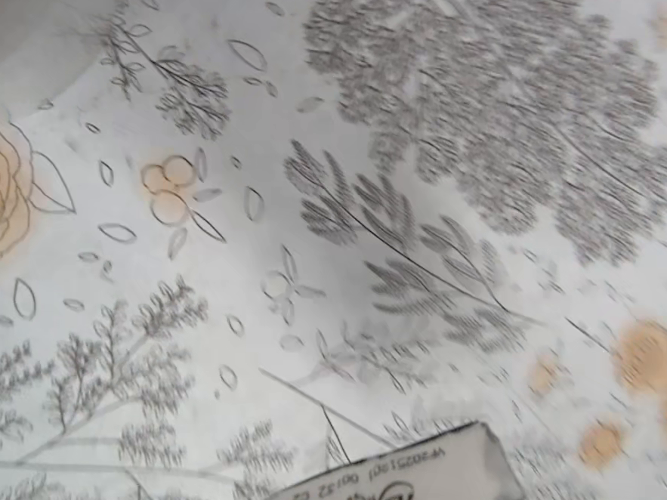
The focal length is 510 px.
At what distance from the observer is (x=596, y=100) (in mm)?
178

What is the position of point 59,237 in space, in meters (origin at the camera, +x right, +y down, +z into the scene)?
(-0.071, -0.003, 0.141)

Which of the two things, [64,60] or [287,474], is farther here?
[287,474]

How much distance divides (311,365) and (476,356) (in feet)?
0.20

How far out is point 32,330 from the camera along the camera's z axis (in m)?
0.14

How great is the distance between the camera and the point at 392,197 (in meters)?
0.16

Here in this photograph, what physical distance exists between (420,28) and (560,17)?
5.3cm

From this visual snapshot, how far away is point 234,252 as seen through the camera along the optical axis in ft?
0.50

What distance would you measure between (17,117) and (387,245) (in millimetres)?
106

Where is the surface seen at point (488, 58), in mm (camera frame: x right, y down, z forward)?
(52, -59, 165)

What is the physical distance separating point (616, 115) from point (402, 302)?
0.340 feet

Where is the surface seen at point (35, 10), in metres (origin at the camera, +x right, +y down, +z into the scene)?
(-0.051, -0.039, 0.094)

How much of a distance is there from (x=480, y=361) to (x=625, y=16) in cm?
12.8

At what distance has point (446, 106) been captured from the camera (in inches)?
6.44

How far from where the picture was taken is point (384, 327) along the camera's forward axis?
0.553 ft

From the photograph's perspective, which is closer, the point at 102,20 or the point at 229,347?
the point at 102,20

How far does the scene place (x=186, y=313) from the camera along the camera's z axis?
0.15m

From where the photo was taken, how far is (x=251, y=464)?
16.4 cm

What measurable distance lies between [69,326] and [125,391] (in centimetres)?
2.3

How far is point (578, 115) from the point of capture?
17.7 centimetres
